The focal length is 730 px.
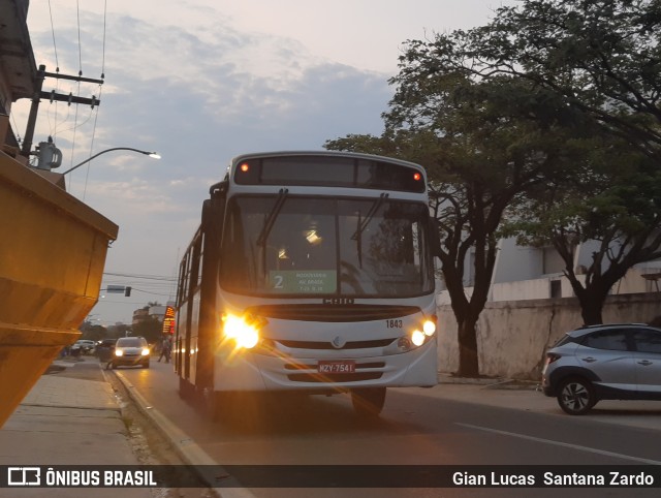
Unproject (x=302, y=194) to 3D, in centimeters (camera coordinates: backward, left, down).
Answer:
(-966, 38, -72)

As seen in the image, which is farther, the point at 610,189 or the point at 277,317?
the point at 610,189

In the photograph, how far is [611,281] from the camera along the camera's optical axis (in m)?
21.1

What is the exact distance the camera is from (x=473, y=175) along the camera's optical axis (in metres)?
21.9

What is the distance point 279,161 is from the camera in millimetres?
9859

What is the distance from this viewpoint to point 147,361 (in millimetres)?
36875

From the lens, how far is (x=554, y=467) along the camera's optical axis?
725 cm

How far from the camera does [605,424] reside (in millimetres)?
11719

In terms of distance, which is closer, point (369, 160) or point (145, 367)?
point (369, 160)

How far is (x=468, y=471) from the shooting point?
273 inches

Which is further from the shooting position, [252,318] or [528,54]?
[528,54]

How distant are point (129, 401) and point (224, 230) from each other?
8666 millimetres

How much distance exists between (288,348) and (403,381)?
1588 millimetres

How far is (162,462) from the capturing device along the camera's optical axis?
822 cm

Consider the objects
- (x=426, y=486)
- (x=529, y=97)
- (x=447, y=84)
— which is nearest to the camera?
(x=426, y=486)

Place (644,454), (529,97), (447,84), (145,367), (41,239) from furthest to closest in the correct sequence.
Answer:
1. (145,367)
2. (447,84)
3. (529,97)
4. (644,454)
5. (41,239)

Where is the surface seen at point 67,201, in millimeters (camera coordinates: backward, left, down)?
(-4133, 1498, -268)

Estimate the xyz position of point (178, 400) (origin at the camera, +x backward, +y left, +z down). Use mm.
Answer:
(-16016, 3364, 3341)

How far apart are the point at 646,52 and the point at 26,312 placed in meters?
16.5

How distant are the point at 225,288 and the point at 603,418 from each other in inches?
294

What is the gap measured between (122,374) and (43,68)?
40.6ft

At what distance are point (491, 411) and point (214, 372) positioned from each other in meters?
6.60

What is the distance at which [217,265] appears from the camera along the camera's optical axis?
973cm
